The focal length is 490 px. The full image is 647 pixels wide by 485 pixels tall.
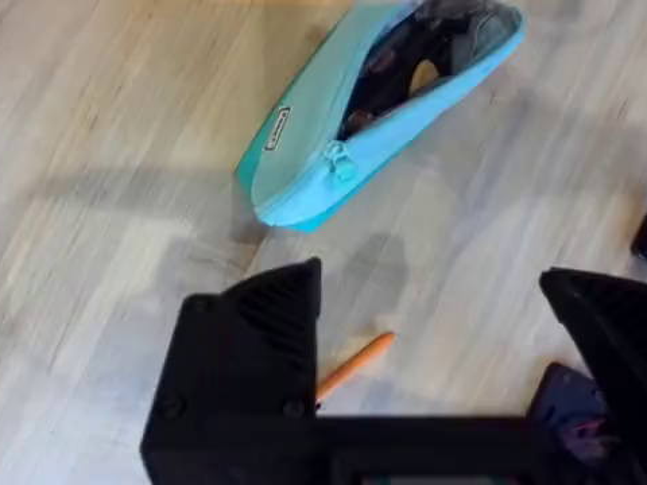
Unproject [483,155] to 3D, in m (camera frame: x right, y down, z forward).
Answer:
(0.140, -0.076, 0.433)

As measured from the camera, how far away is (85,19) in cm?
35.2

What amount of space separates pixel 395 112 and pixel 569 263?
251mm

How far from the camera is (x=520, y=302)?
443 mm

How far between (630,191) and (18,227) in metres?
0.52

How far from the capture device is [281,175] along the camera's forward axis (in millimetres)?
323

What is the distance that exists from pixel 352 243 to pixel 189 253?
12.9 centimetres

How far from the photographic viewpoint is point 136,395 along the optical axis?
0.36m

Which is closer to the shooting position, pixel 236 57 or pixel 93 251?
pixel 93 251

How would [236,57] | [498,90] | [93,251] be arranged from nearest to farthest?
[93,251], [236,57], [498,90]

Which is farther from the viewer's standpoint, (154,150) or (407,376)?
(407,376)

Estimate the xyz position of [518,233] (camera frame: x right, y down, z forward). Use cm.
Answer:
(17.5, -0.8, 44.2)

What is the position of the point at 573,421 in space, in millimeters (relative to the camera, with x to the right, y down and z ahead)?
(227, 162, 446)

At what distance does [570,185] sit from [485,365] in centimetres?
18.4

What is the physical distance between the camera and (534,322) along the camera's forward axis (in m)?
0.45

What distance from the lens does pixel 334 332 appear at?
1.308 ft

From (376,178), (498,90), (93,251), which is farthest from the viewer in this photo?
(498,90)

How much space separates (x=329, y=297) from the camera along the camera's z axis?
0.40 meters

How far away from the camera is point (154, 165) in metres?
0.36

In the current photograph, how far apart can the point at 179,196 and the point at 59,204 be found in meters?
0.08

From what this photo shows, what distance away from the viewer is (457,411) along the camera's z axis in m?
0.43

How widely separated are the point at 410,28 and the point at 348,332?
24.4 cm

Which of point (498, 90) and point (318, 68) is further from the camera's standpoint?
point (498, 90)
